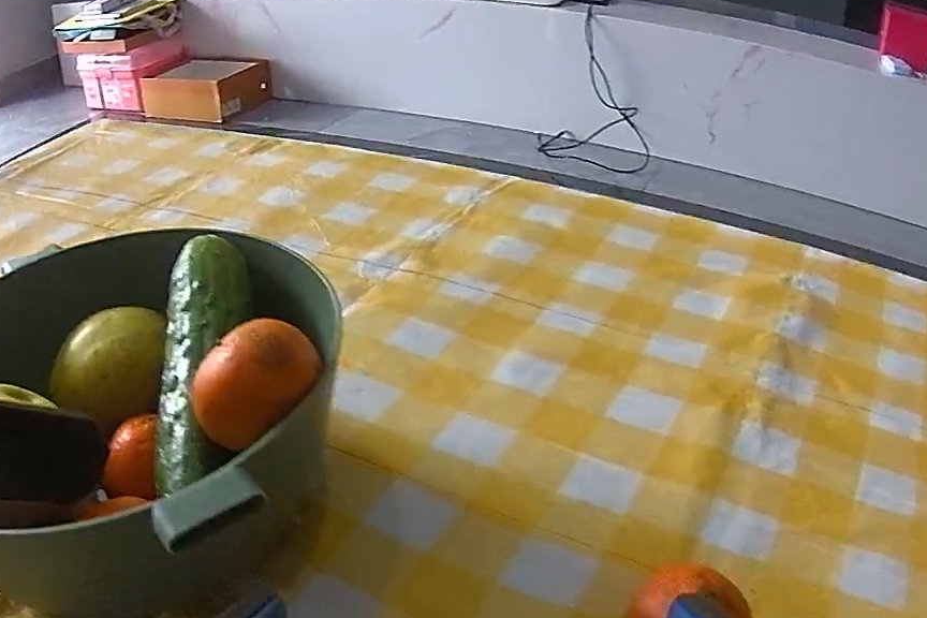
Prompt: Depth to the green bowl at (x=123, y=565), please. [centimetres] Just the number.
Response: 22.9

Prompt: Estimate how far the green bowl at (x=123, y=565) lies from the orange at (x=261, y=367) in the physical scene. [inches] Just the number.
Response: 3.1

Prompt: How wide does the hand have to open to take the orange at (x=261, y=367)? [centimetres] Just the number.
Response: 4.7

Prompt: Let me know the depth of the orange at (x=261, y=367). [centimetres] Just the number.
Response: 25.4

